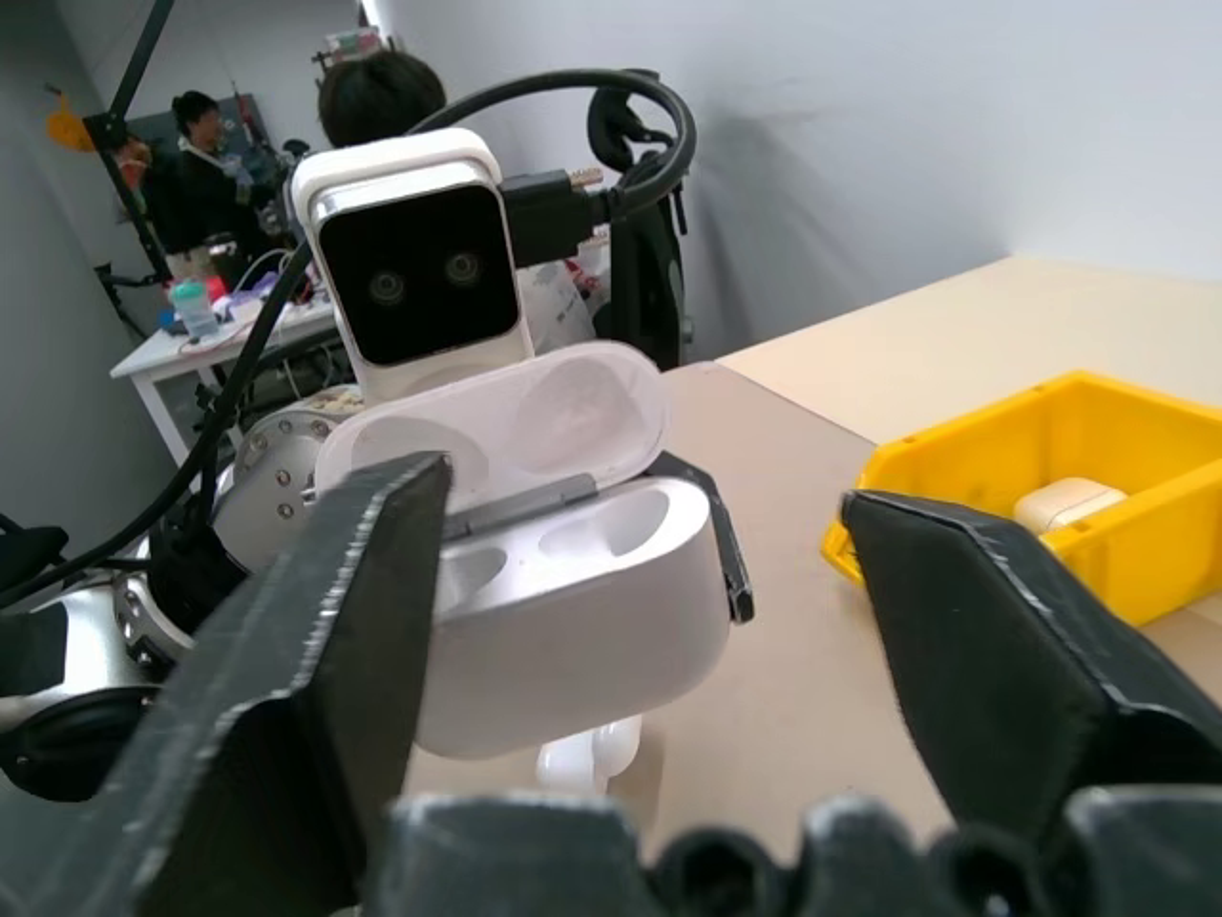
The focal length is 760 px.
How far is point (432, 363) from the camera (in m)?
0.184
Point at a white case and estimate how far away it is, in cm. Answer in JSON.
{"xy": [583, 612], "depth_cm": 10.8}
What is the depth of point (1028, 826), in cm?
6.6
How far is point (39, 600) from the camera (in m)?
0.305
